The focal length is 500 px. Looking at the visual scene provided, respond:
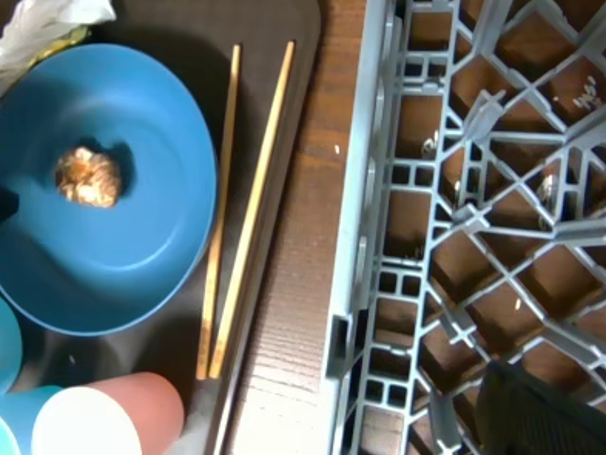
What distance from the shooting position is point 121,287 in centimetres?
36.3

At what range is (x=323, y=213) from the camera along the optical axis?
345 millimetres

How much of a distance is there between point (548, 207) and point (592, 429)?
0.253 metres

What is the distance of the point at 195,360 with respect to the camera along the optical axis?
355 mm

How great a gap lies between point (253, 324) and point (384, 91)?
0.178m

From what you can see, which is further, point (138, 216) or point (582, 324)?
point (138, 216)

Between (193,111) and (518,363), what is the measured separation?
25.1 cm

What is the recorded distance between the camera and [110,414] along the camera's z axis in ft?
0.906

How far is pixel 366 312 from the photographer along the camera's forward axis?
1.030 ft

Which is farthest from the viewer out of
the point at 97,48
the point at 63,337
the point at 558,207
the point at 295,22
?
the point at 63,337

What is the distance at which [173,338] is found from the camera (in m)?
0.359

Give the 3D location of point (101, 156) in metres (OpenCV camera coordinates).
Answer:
(-0.150, -0.053, 0.354)

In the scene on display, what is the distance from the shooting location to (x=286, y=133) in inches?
13.62

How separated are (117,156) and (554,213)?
0.959 feet

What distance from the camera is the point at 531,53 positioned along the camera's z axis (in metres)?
0.318

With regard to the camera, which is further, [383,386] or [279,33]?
[279,33]

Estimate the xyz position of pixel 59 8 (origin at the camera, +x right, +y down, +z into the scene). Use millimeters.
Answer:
(-195, -176, 373)

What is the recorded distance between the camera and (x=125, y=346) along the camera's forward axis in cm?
36.7

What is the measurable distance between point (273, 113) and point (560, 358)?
0.748 ft

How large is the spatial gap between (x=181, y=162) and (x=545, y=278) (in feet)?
0.797

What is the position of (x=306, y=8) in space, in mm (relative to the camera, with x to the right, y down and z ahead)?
(1, -151, 348)

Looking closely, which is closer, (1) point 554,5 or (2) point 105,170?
(1) point 554,5

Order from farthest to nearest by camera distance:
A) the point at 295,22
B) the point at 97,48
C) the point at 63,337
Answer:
the point at 63,337 > the point at 295,22 > the point at 97,48
